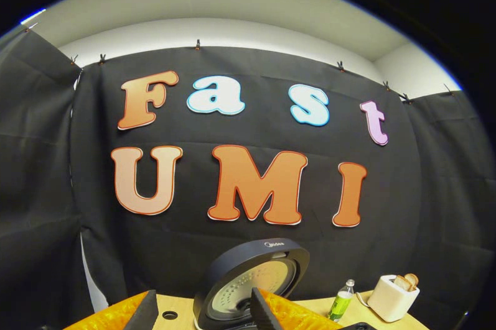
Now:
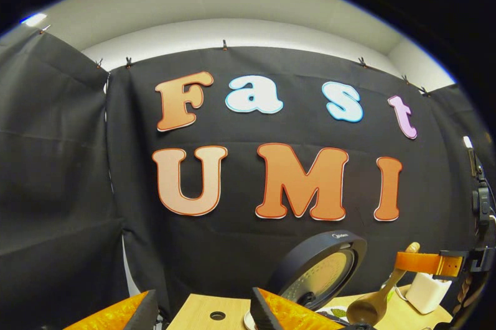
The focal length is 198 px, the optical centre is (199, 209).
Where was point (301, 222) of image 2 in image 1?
[254, 225]
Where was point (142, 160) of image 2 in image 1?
[102, 157]
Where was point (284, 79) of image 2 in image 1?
[250, 80]
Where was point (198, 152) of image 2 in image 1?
[154, 152]
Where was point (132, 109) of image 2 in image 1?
[97, 107]
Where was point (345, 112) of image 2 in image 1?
[310, 116]
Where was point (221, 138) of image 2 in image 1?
[179, 139]
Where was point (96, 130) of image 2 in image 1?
[60, 127]
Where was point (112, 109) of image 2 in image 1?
[79, 105]
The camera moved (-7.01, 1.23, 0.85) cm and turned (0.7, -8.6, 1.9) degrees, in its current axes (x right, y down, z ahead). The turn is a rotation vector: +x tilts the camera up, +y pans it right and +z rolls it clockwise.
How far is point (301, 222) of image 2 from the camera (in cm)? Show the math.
Same point in image 1: (254, 225)
Lens distortion: too large to triangulate
Depth by eye ≈ 69.6 cm
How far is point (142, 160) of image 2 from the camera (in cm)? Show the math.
Same point in image 1: (102, 157)
Lens distortion: too large to triangulate
Depth by eye ≈ 92.1 cm
